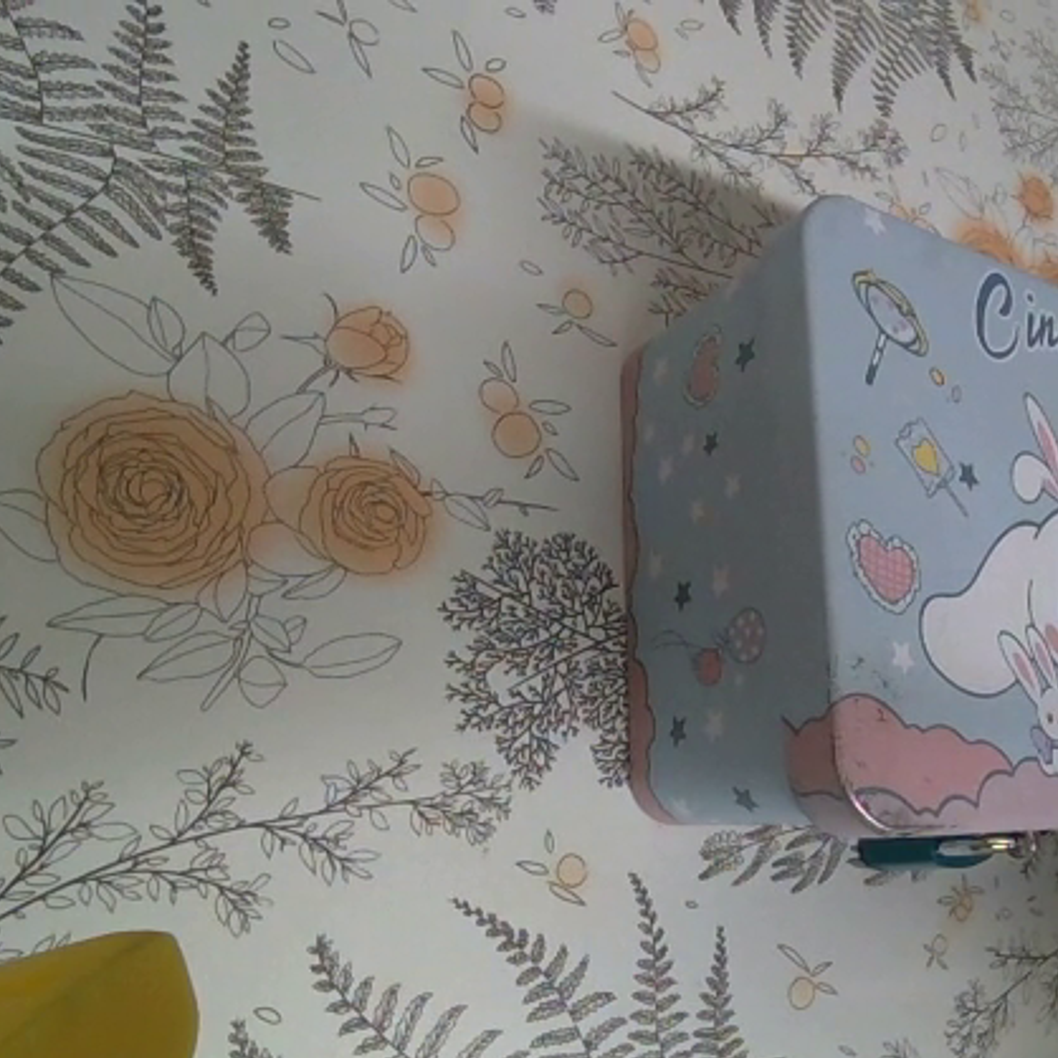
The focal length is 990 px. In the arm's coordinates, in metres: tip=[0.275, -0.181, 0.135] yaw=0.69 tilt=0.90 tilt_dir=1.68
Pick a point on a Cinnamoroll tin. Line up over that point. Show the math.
Cinnamoroll tin: at (1033, 504)
Where the gripper would land: (326, 926)
Offset right in the picture ≈ 0.126 m
Offset up in the picture ≈ 0.087 m
Picture right, in the arm's axes = (cos(yaw), sin(yaw)) = (cos(0.69), sin(0.69)) = (0.771, 0.637)
Picture up, in the arm's axes = (-sin(yaw), cos(yaw)) = (-0.637, 0.771)
Move = offset right × picture right + offset up × picture up = 0.126 × (0.771, 0.637) + 0.087 × (-0.637, 0.771) = (0.042, 0.147) m
Target = tip + move = (0.275, -0.181) + (0.042, 0.147) = (0.317, -0.034) m
Length of the move = √(0.042² + 0.147²) = 0.153 m
Lined up before the move (within 0.02 m)? 0.153 ≥ 0.02, so no
